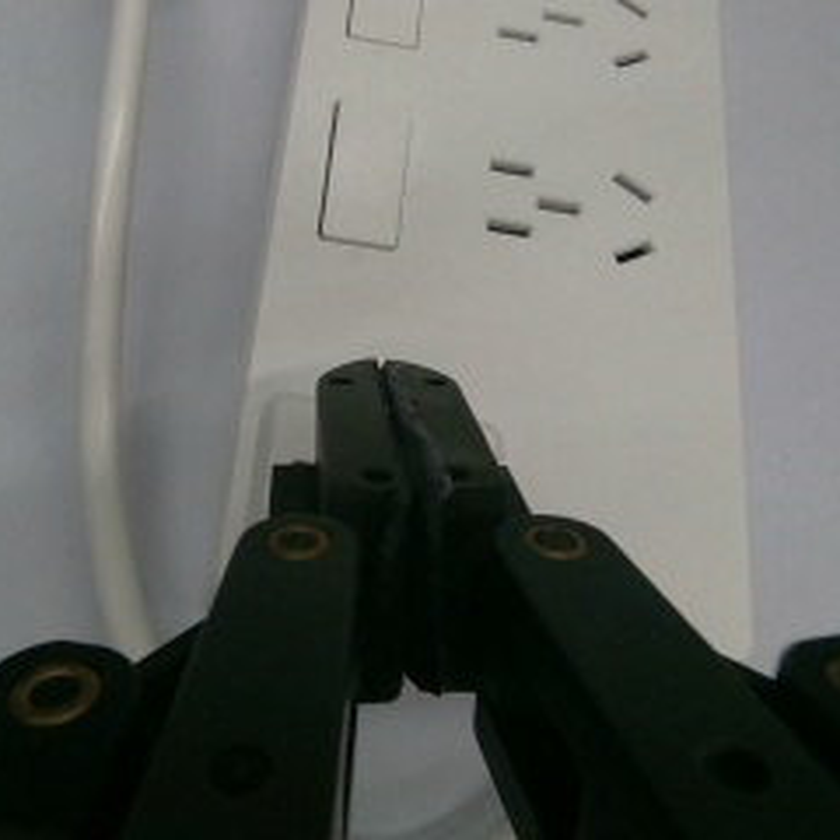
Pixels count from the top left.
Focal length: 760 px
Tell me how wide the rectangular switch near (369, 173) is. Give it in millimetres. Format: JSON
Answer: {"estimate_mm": 14}
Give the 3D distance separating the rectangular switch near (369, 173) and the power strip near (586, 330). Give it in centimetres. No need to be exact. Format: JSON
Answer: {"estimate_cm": 5}
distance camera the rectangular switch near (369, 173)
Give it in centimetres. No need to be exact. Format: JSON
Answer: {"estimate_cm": 14}
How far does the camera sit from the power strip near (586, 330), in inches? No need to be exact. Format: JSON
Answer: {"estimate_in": 5}
